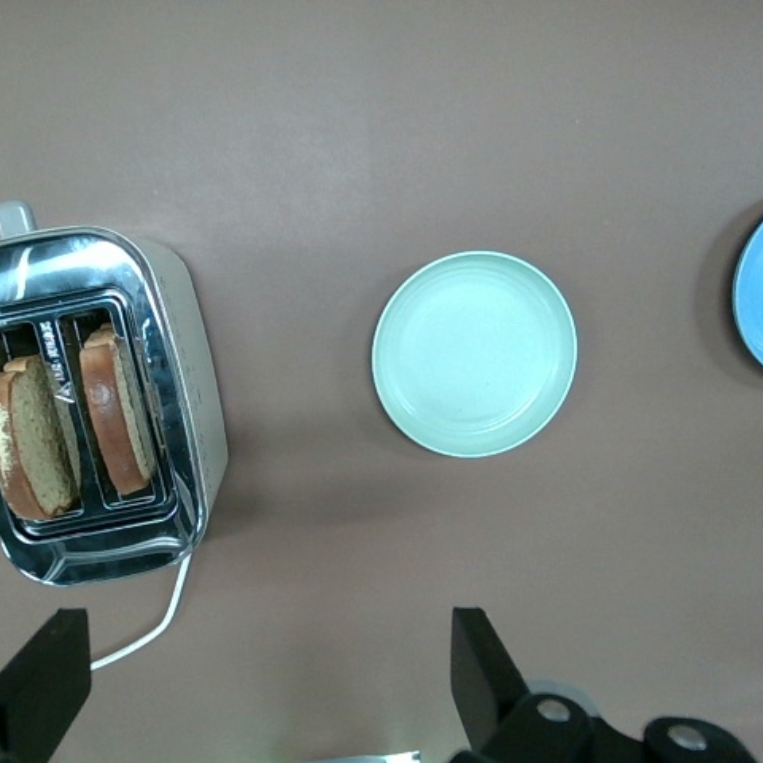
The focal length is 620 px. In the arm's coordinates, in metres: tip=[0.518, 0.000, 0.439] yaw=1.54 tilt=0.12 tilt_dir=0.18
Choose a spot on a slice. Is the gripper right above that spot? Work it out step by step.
Slice: pixel (26, 441)
Going straight down, the gripper lands at: (289, 359)
Error right in the picture ≈ -0.165 m
Error up in the picture ≈ -0.014 m
Picture right, in the arm's axes = (cos(yaw), sin(yaw)) = (cos(1.54), sin(1.54)) = (0.031, 1.000)
Picture up, in the arm's axes = (-sin(yaw), cos(yaw)) = (-1.000, 0.031)
Move = error right × picture right + error up × picture up = -0.165 × (0.031, 1.000) + (-0.014) × (-1.000, 0.031) = (0.009, -0.165) m
New position = tip + move = (0.518, 0.000) + (0.009, -0.165) = (0.527, -0.165) m
Length of the move = √(0.009² + (-0.165)²) = 0.165 m
Lined up (within 0.02 m)? 0.165 ≥ 0.02, so no
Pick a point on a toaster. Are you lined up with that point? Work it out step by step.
Toaster: pixel (32, 293)
Going straight down, the gripper lands at: (289, 359)
Error right in the picture ≈ -0.165 m
Error up in the picture ≈ 0.077 m
Picture right, in the arm's axes = (cos(yaw), sin(yaw)) = (cos(1.54), sin(1.54)) = (0.031, 1.000)
Picture up, in the arm's axes = (-sin(yaw), cos(yaw)) = (-1.000, 0.031)
Move = error right × picture right + error up × picture up = -0.165 × (0.031, 1.000) + 0.077 × (-1.000, 0.031) = (-0.082, -0.163) m
New position = tip + move = (0.518, 0.000) + (-0.082, -0.163) = (0.436, -0.163) m
Length of the move = √((-0.082)² + (-0.163)²) = 0.182 m
Lined up (within 0.02 m)? 0.182 ≥ 0.02, so no
